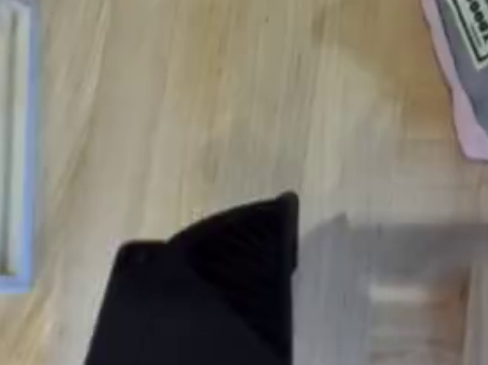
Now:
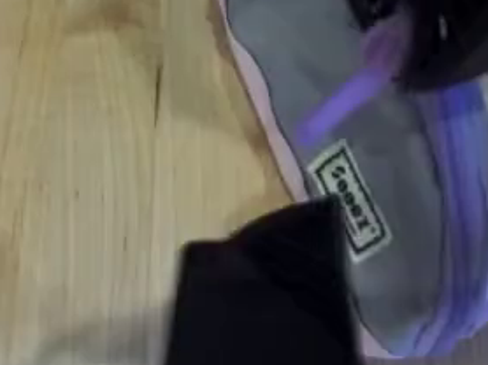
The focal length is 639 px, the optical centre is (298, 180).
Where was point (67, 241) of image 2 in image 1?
[257, 54]
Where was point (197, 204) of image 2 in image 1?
[357, 32]
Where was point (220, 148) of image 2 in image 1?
out of view
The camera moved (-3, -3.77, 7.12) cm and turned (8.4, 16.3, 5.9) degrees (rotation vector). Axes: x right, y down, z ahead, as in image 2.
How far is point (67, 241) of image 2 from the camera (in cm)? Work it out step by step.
Same point in image 1: (257, 54)
Lens distortion: small
Corrected for the turn = (257, 54) rotated by (-8.4, -16.3, -5.9) degrees = (60, 160)
Disparity in y = 160 - 241 = -81 px
Pixels from centre = 160 - 180 = -20 px
Depth = (focal length · move down - pixels from centre · move ahead) / disparity = (639 · (-3.77) - (-20) · 7.12) / (-81) = (-2409.03 - (-142.4)) / (-81) = -2266.63 / (-81) = 28.0 cm
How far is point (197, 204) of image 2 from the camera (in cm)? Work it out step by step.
Same point in image 1: (357, 32)
Lens distortion: small
Corrected for the turn = (357, 32) rotated by (-8.4, -16.3, -5.9) degrees = (163, 131)
Disparity in y = 131 - 204 = -73 px
Pixels from centre = 131 - 180 = -49 px
Depth = (focal length · move down - pixels from centre · move ahead) / disparity = (639 · (-3.77) - (-49) · 7.12) / (-73) = (-2409.03 - (-348.88)) / (-73) = -2060.15 / (-73) = 28.2 cm
